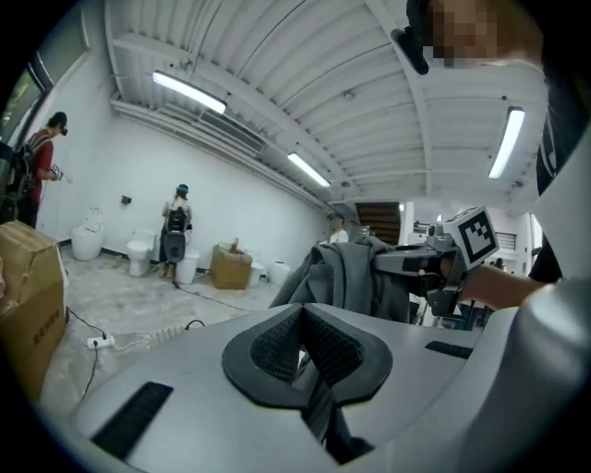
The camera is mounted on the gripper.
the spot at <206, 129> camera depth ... 180cm.
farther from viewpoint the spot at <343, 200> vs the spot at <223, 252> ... The spot at <343, 200>.
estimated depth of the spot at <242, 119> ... 186cm.
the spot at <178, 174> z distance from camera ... 201cm.
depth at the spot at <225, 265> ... 214cm.
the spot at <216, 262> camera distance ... 231cm.
